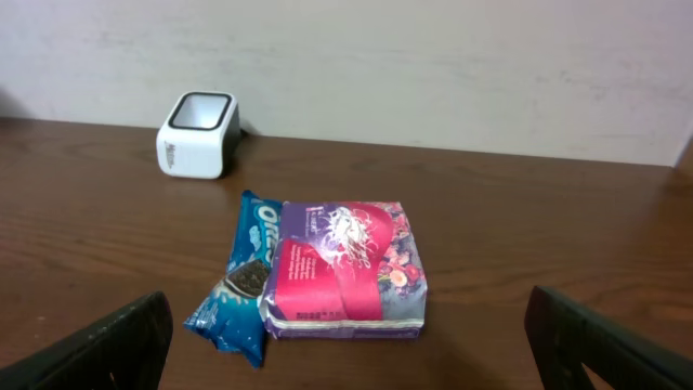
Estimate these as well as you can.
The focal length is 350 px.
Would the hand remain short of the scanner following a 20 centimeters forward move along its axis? Yes.
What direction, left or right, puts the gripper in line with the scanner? Left.
